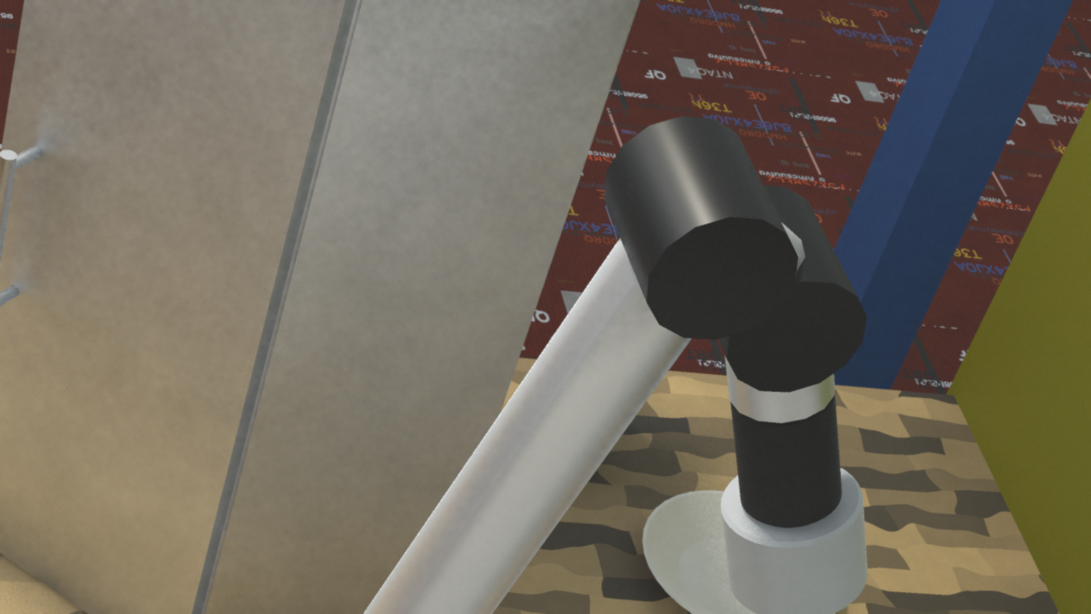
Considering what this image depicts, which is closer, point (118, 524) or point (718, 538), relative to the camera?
point (118, 524)

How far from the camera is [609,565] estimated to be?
1.865m

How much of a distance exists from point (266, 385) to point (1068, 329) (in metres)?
0.813

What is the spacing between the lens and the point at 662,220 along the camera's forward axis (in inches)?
44.25

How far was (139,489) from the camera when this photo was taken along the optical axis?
1.582 m

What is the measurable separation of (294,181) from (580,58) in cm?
18.9

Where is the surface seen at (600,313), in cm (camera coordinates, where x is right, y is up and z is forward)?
(2.8, -0.3, 117.2)

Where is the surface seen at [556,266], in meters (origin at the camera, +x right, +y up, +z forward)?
(0.016, 0.063, 3.597)

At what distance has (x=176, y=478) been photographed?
5.109 ft

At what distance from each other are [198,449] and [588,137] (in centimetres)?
34.4

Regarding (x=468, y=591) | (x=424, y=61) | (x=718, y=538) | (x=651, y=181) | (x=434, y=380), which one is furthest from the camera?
(x=718, y=538)

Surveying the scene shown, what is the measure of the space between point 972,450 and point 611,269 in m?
1.030

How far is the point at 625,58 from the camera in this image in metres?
4.168

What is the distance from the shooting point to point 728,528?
1.333 meters

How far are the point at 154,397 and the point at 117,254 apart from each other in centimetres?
10.4

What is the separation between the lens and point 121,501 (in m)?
1.597

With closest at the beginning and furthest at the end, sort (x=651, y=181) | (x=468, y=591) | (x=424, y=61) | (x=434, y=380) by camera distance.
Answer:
1. (x=651, y=181)
2. (x=468, y=591)
3. (x=424, y=61)
4. (x=434, y=380)

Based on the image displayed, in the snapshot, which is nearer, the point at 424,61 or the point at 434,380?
the point at 424,61

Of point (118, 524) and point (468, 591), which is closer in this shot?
point (468, 591)

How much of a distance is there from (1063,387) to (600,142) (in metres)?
1.988

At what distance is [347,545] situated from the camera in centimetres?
161.0

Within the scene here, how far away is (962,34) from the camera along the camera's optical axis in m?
2.813

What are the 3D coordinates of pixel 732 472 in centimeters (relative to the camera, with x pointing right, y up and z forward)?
(16.4, -14.5, 200.2)
